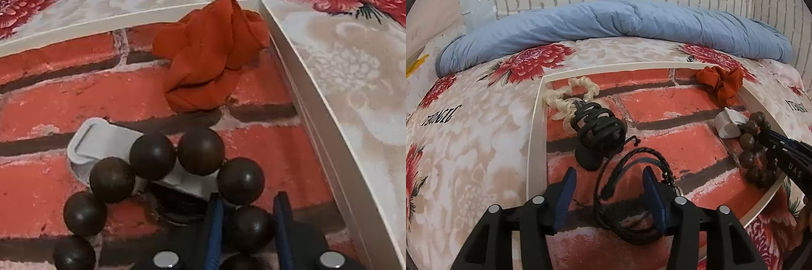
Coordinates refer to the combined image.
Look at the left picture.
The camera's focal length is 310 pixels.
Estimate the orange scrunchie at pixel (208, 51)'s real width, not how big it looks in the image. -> Around 6.8 cm
